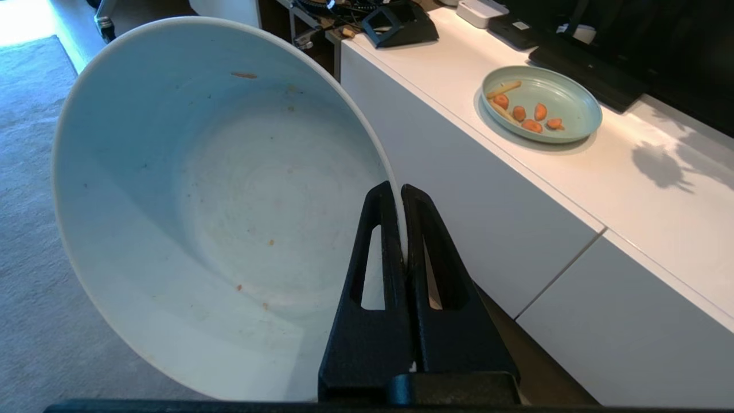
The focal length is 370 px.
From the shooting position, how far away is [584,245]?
1.670ft

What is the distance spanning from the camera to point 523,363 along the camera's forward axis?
2.531 feet

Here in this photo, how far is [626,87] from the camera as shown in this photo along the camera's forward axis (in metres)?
0.665

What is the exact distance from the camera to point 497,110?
1.968 feet

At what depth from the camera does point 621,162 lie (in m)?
0.568

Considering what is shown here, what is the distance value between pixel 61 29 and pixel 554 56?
5.868ft

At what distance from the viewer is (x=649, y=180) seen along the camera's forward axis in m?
0.549

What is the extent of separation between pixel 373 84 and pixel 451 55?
0.532 ft

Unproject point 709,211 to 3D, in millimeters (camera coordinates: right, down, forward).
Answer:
(479, 3, 519)

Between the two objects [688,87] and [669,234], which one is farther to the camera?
[688,87]

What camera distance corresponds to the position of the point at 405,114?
26.88 inches

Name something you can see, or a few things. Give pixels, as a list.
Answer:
- dish (217, 217)

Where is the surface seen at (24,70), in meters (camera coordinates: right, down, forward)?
(-1.180, -0.477, 1.269)

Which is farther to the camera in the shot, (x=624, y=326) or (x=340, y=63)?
(x=340, y=63)

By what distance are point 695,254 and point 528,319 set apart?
0.935 feet

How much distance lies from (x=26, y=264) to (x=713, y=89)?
139.8 centimetres

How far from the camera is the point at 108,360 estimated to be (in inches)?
28.12
